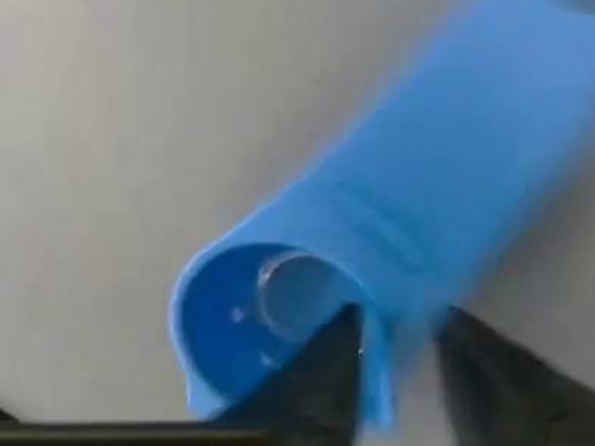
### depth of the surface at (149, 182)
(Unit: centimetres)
13.4

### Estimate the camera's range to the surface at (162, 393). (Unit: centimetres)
16.6

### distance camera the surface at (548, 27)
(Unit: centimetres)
8.6

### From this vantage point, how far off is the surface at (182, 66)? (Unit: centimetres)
11.8

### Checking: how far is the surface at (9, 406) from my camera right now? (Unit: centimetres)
19.9

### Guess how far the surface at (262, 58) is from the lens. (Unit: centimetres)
11.0

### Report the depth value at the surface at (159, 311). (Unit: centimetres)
15.3

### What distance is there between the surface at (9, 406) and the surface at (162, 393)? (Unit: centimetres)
7.6

